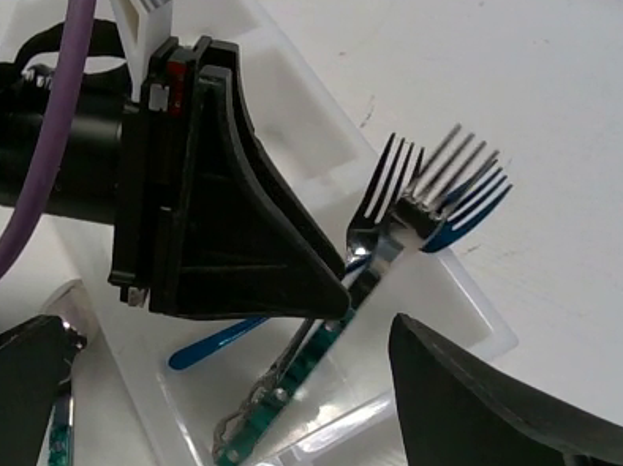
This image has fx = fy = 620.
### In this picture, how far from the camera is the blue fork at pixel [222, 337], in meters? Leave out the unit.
0.363

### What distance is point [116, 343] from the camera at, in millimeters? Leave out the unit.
336

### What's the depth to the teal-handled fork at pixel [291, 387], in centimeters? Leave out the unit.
31.8

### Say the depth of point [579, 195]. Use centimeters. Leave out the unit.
44.4

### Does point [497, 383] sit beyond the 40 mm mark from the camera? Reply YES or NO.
YES

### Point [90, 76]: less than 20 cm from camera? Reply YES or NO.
NO

